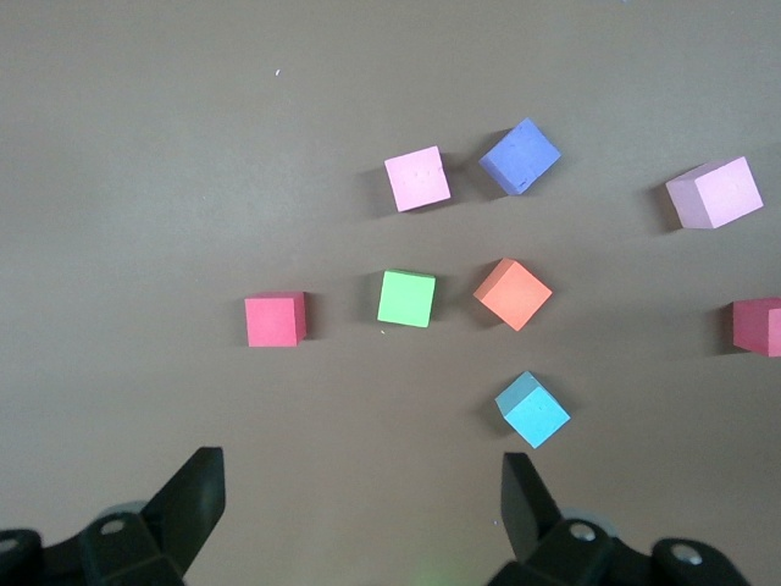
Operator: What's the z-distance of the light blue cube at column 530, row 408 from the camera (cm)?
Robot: Close to 57.5 cm.
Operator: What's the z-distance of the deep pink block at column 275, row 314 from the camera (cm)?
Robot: Close to 56.4 cm.
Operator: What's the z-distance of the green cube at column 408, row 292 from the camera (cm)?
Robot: Close to 55.7 cm.
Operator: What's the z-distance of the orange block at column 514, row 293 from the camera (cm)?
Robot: Close to 55.5 cm.
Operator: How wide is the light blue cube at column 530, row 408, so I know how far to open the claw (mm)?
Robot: I'd say 77 mm.
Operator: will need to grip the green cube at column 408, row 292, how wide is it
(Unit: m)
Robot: About 0.060 m, judging by the image.
